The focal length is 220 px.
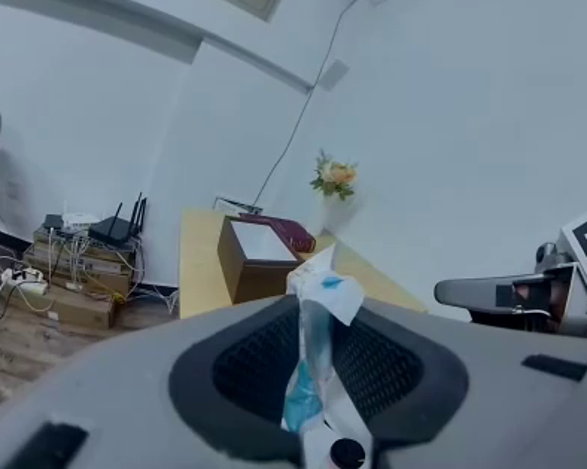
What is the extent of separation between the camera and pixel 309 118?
1217 millimetres

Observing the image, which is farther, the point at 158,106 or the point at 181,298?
the point at 158,106

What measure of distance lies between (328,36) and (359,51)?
9.31 inches

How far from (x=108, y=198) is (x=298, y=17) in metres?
1.49

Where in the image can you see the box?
[258, 255]

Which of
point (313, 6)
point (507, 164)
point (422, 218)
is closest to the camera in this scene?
point (507, 164)

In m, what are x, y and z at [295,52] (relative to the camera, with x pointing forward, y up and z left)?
(0.997, 1.005, 0.003)

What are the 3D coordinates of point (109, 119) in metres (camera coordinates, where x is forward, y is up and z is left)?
(0.887, 0.537, 0.965)

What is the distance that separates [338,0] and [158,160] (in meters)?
1.47

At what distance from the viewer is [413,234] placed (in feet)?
2.19

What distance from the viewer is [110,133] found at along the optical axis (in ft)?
3.01

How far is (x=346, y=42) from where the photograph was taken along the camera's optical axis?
3.318ft

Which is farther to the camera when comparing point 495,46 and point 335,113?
point 335,113

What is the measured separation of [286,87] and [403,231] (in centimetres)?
102.4

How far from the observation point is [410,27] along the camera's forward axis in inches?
27.06

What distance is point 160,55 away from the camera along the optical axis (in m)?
0.84

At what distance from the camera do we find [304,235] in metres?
0.72

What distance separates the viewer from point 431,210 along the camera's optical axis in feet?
2.04
